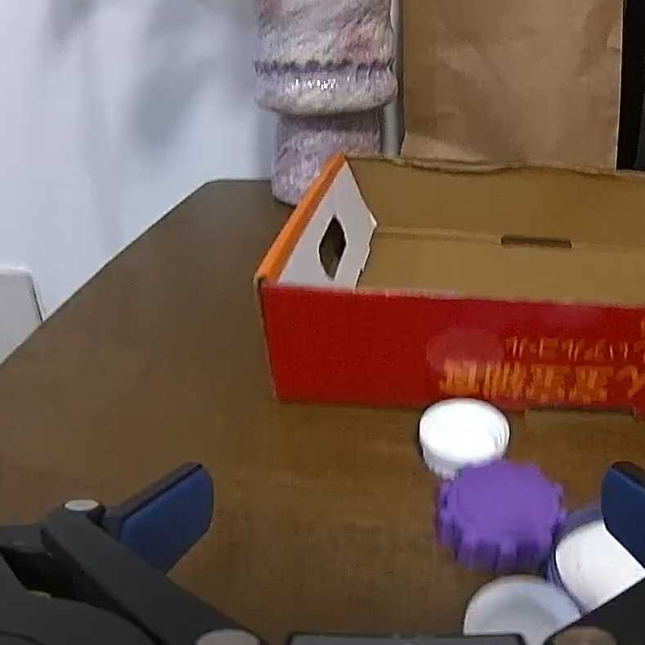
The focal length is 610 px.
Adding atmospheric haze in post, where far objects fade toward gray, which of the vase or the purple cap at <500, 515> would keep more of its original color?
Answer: the purple cap
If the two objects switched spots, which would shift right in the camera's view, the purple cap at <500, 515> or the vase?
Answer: the vase
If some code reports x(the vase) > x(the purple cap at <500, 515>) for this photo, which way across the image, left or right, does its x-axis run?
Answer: left
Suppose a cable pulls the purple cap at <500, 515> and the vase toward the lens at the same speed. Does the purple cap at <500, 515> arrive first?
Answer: yes
